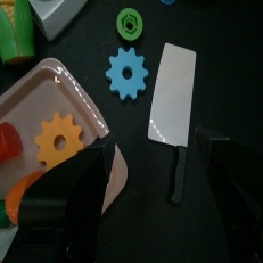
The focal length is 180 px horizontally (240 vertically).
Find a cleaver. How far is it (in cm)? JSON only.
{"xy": [171, 108], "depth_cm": 25.9}
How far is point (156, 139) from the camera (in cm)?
24.7
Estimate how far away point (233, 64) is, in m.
0.290
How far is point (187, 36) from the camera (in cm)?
28.7
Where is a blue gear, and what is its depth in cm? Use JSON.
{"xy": [128, 72], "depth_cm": 26.1}
